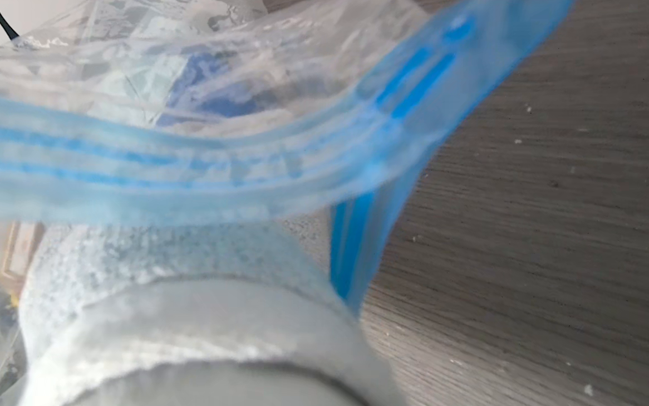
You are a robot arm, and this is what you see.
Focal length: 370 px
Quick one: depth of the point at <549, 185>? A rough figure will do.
From the lens, the point at <549, 185> is about 0.19 m away.

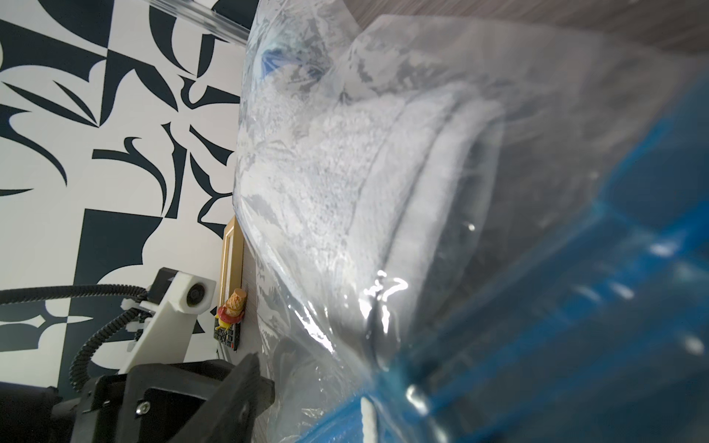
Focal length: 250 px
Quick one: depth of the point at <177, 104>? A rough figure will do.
From the lens, the point at <177, 104> is about 0.61 m away.

